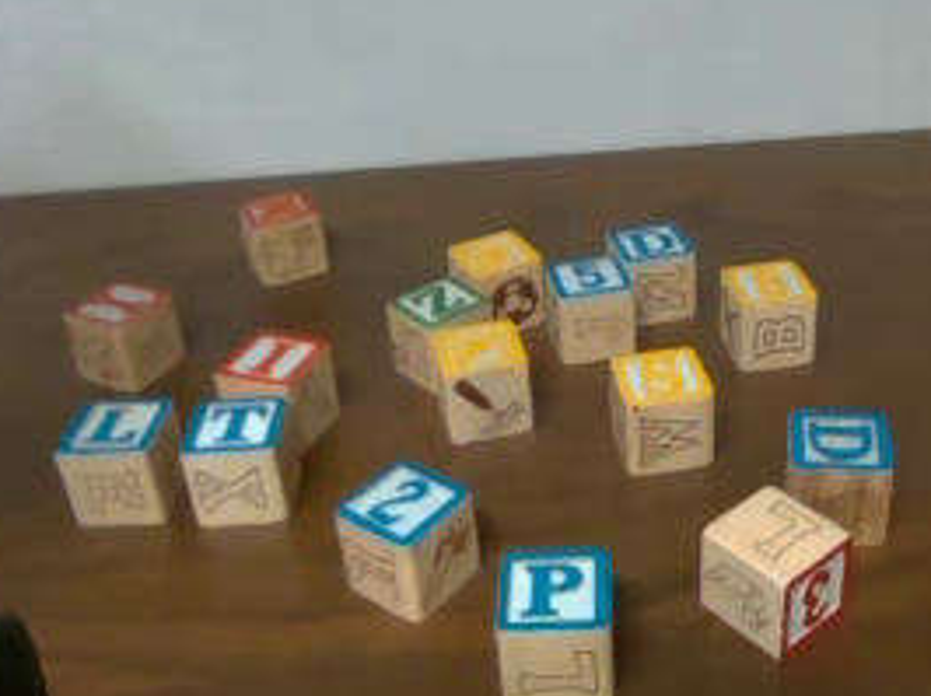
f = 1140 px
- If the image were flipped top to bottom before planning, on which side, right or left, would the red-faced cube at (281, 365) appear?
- Left.
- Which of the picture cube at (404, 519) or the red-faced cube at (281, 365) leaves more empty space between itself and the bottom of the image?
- The red-faced cube.
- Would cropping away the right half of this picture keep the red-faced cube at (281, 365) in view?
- Yes.
